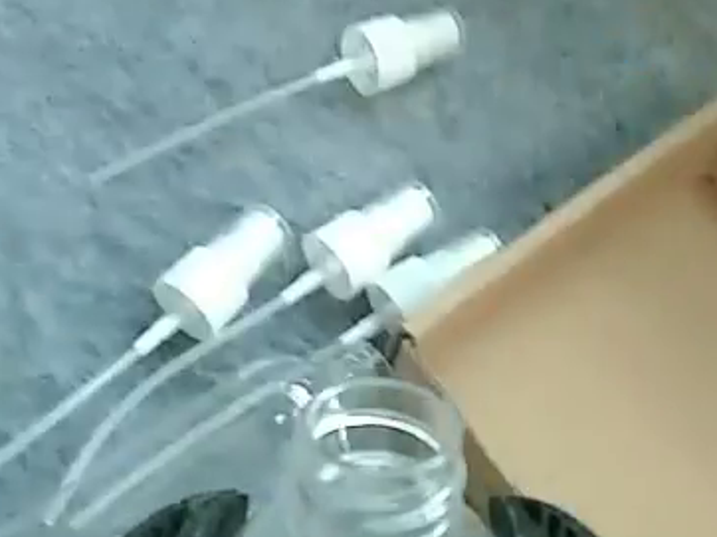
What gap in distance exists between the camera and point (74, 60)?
0.997 ft

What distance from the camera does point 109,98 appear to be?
0.299m

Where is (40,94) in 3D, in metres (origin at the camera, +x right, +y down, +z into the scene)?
(-0.101, -0.055, 0.296)

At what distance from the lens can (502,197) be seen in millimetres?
305

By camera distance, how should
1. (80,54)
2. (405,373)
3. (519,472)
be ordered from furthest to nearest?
(80,54), (519,472), (405,373)

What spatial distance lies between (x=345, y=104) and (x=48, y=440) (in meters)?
0.147

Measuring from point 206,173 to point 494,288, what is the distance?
0.102 m

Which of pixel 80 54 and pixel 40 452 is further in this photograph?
pixel 80 54

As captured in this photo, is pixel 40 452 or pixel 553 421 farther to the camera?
pixel 553 421

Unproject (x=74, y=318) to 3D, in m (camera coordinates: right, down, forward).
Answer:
(-0.083, 0.015, 0.263)

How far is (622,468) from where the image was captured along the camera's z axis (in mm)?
265

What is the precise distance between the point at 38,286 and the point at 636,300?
18.8cm

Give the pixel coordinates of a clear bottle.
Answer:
(371, 466)

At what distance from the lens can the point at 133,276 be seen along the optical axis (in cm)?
27.2

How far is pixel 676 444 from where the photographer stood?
0.271 m

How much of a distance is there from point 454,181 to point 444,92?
0.121ft

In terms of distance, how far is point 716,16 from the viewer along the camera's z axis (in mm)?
360

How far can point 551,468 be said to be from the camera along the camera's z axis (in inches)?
10.29
